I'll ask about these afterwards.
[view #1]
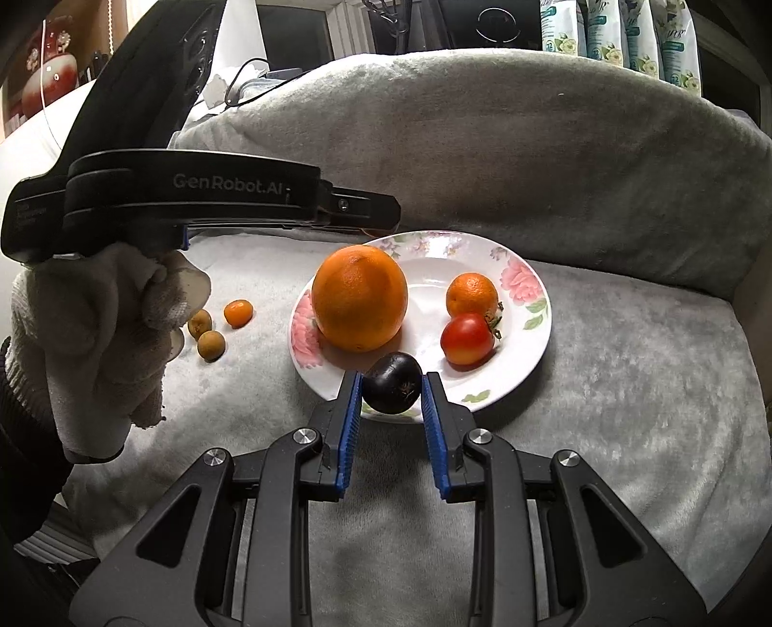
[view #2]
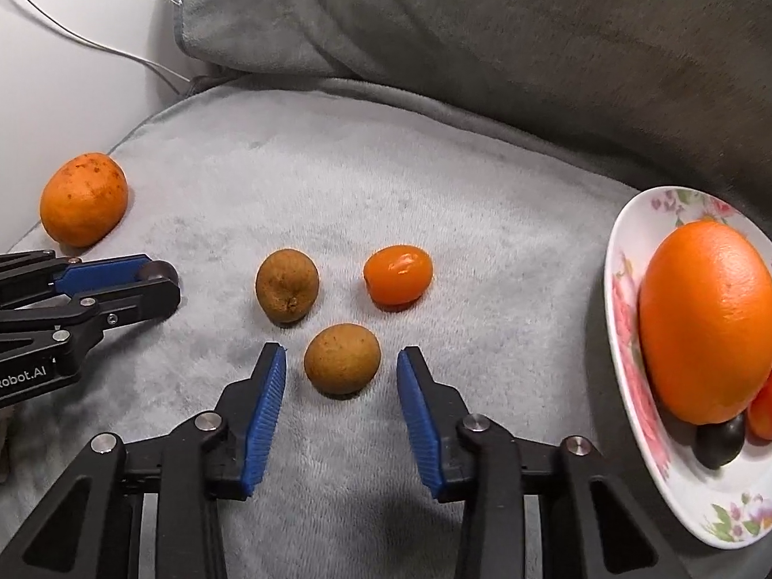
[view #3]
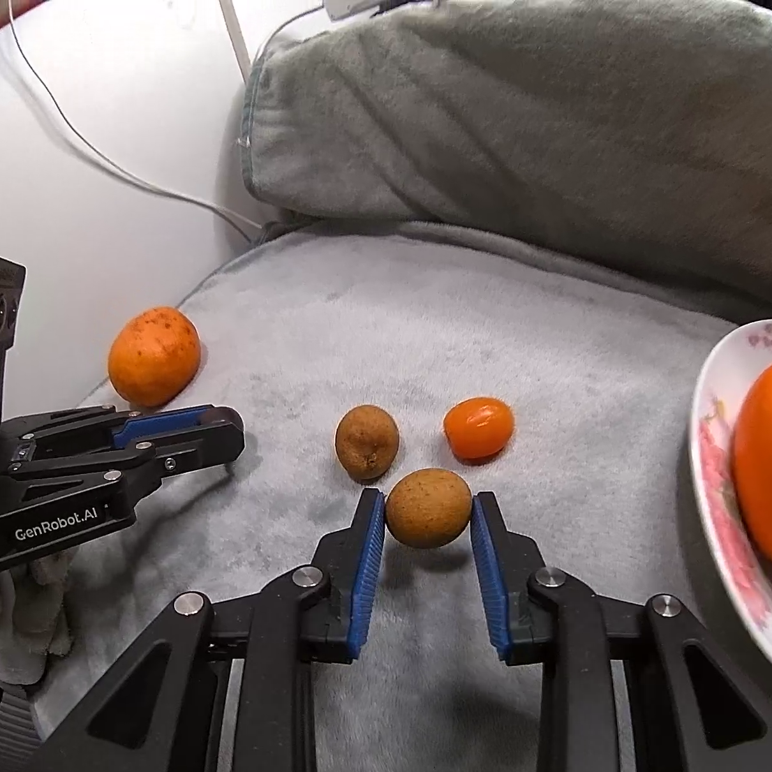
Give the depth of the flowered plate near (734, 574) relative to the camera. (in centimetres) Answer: 7.8
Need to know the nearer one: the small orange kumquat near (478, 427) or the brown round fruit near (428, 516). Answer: brown round fruit
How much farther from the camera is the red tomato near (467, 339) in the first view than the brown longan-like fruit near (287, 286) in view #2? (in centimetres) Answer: 3.1
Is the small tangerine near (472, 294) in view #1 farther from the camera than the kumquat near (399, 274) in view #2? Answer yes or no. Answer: Yes.
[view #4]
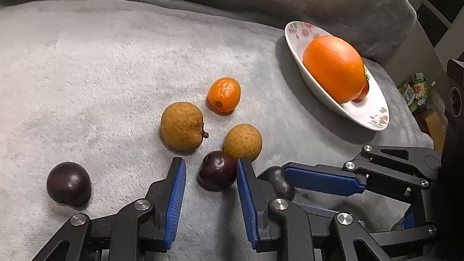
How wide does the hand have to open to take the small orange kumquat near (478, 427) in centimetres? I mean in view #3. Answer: 2.8
